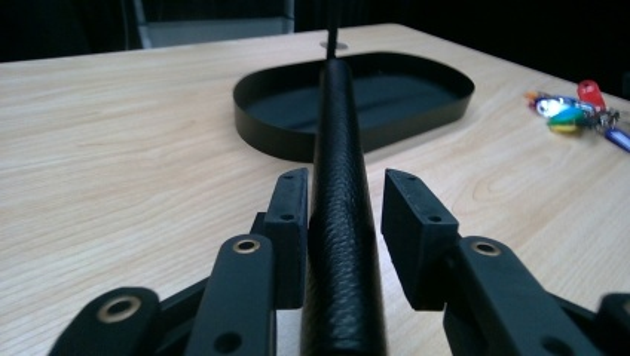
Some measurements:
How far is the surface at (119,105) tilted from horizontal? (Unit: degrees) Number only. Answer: 0
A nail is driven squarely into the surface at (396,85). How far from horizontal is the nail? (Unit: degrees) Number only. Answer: 88
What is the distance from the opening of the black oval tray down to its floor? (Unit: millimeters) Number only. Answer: 28
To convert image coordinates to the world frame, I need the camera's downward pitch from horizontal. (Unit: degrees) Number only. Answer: 38
